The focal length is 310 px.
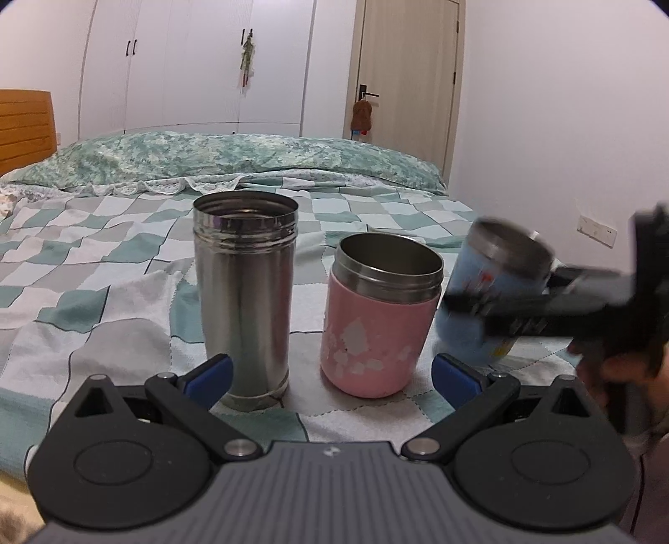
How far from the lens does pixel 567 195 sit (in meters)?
1.347

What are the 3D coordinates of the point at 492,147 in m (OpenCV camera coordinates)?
(1.152, -0.966, 1.897)

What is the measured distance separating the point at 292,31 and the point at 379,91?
792 mm

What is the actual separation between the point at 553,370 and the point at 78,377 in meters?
0.456

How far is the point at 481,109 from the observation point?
1.929 meters

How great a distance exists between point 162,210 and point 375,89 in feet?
6.350

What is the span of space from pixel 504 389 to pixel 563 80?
207.3 cm

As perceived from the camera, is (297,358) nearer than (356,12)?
Yes

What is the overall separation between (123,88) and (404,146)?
2.195 meters

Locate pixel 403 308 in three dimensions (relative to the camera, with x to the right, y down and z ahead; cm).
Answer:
(4.4, 1.7, 19.3)

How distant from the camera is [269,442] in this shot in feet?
0.610

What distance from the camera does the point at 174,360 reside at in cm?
23.5

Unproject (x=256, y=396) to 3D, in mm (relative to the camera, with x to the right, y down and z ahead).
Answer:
(-56, 83, 210)

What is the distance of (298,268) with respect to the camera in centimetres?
44.5

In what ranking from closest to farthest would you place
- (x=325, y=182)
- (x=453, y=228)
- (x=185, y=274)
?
(x=185, y=274) < (x=453, y=228) < (x=325, y=182)

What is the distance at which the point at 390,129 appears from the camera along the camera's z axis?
7.018 ft

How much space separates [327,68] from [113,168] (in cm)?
165.8

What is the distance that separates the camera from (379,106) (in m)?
2.042

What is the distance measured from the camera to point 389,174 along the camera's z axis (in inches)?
41.47

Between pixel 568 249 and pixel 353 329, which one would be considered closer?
pixel 353 329

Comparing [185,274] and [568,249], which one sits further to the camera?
[568,249]

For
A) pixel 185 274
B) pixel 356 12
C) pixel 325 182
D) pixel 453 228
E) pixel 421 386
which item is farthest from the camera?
pixel 356 12

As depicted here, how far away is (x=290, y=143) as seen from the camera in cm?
101.7
